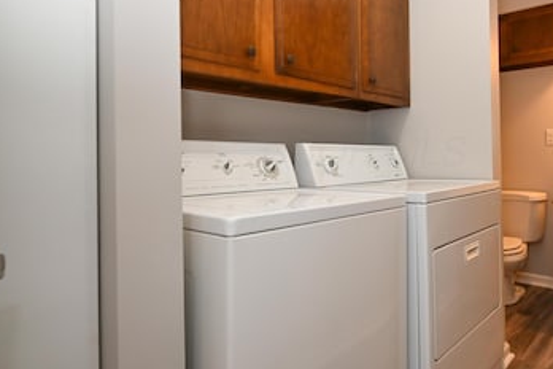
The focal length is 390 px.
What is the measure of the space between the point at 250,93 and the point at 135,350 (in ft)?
3.83

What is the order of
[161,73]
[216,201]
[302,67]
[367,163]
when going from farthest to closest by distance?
[367,163] → [302,67] → [216,201] → [161,73]

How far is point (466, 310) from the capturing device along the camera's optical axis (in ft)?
5.03

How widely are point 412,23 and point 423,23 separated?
72mm

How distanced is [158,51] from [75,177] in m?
0.30

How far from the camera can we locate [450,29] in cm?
186

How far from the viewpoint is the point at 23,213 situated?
834mm

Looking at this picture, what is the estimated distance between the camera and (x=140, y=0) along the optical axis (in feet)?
2.82

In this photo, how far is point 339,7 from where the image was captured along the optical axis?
1.69 m

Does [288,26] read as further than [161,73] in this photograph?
Yes

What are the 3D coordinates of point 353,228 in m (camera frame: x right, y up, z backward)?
(0.23, -0.12, -1.11)

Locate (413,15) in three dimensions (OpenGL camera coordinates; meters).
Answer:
(0.77, 0.95, -2.02)

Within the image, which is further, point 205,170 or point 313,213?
point 205,170

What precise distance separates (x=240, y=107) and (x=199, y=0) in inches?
22.2

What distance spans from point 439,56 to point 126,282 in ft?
5.83

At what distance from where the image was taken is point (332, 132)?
2141 mm

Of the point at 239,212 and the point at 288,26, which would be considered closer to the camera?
the point at 239,212

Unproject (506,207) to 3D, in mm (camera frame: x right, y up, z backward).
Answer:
(1762, -182, -2734)

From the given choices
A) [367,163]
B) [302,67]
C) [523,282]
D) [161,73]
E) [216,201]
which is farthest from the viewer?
[523,282]

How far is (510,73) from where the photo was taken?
2819 mm

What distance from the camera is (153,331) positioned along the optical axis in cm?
93

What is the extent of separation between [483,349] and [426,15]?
1695mm

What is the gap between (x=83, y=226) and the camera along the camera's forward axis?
0.90 metres
